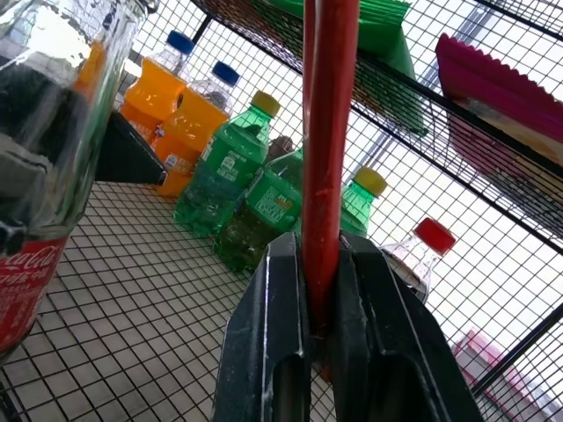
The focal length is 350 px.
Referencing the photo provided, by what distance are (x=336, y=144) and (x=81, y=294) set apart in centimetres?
22.2

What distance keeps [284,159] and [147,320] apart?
194 mm

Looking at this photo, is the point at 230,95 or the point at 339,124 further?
the point at 230,95

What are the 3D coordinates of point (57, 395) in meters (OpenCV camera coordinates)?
(-0.106, 0.090, 0.164)

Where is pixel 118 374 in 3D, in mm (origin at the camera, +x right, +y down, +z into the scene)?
(-90, 93, 192)

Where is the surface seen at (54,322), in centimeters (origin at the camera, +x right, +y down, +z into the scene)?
(-12.8, 6.5, 19.6)

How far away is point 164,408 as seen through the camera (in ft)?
0.629

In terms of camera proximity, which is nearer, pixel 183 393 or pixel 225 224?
pixel 183 393

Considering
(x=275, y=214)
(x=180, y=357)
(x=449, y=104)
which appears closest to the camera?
(x=449, y=104)

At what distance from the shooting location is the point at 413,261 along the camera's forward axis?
294mm

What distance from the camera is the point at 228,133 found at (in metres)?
0.357

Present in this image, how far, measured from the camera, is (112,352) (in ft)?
0.660

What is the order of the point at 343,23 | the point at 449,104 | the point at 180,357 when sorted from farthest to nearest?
the point at 180,357
the point at 449,104
the point at 343,23

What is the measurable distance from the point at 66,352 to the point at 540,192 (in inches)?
10.63

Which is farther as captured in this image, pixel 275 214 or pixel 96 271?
pixel 275 214

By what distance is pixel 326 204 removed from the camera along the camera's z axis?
0.218ft

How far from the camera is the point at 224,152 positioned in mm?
352

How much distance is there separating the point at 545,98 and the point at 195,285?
10.64 inches

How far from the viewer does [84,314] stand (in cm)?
21.3

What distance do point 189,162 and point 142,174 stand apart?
0.258 metres

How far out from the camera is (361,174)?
31.9cm

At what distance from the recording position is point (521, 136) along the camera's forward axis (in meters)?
0.143

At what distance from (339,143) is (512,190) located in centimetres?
22.6
